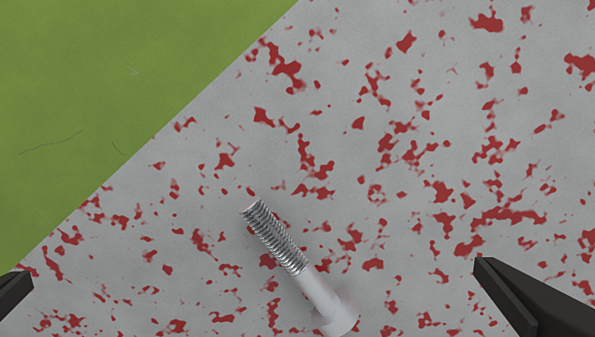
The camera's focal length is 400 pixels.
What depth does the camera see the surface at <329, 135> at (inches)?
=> 7.0
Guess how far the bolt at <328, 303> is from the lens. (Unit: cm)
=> 18.7
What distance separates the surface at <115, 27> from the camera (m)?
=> 0.164
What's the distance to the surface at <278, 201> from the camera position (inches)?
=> 7.4
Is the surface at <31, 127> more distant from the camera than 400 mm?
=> no
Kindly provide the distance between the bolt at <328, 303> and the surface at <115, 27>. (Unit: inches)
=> 6.1
